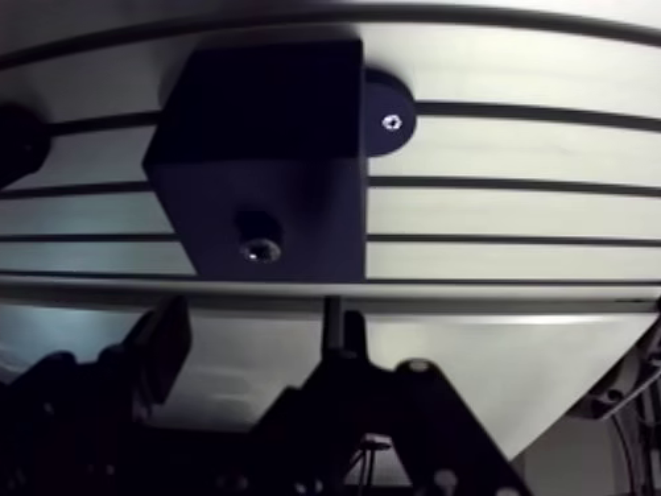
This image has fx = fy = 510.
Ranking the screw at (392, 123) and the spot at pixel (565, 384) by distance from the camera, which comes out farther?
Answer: the spot at pixel (565, 384)
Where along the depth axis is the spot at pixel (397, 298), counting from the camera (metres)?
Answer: 0.366 metres
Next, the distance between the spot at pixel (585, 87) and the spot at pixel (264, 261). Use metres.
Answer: 0.160 metres
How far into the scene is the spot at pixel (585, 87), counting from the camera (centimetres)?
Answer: 19.9 centimetres
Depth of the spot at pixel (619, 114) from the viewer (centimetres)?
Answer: 21.6 centimetres
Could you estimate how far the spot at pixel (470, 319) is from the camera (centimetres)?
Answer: 36.0 centimetres
